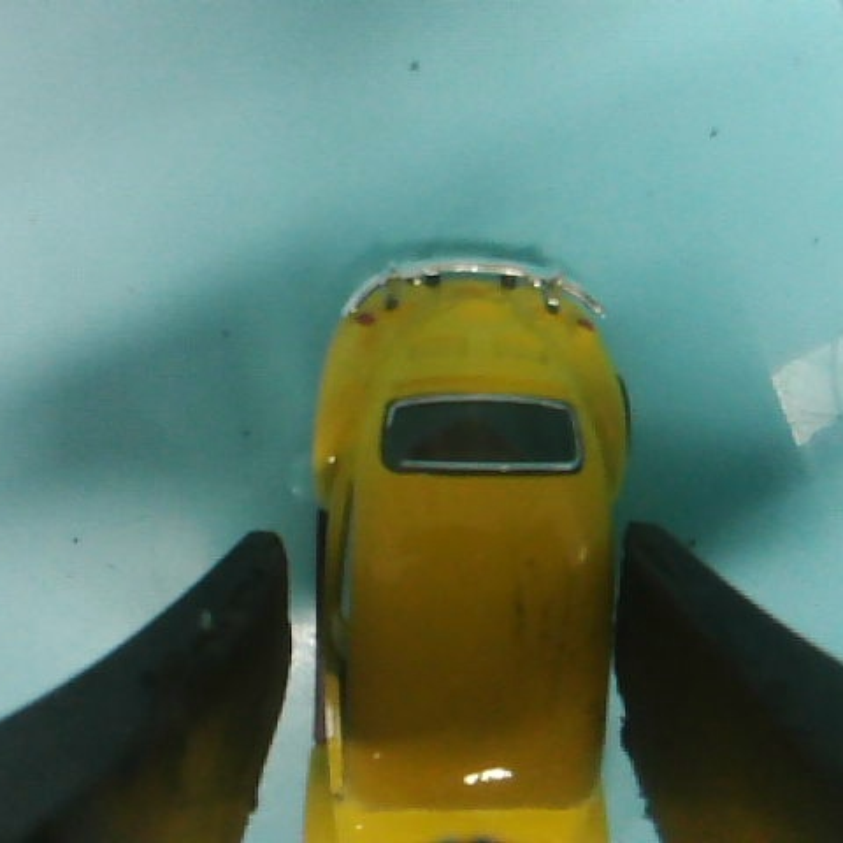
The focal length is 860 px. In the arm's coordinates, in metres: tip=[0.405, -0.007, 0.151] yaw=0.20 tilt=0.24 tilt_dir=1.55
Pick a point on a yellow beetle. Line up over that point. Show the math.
Yellow beetle: pixel (471, 446)
Spot straight below the gripper: (447, 632)
Error right in the image ≈ 0.002 m
Error up in the image ≈ 0.026 m
Image right, in the arm's axes = (cos(yaw), sin(yaw)) = (cos(0.20), sin(0.20)) = (0.980, 0.199)
Image up, in the arm's axes = (-sin(yaw), cos(yaw)) = (-0.199, 0.980)
Move = error right × image right + error up × image up = 0.002 × (0.980, 0.199) + 0.026 × (-0.199, 0.980) = (-0.003, 0.026) m
Target = tip + move = (0.405, -0.007) + (-0.003, 0.026) = (0.402, 0.019) m
Distance to move = √((-0.003)² + 0.026²) = 0.026 m
Lined up to begin with (within 0.02 m)? 0.026 ≥ 0.02, so no
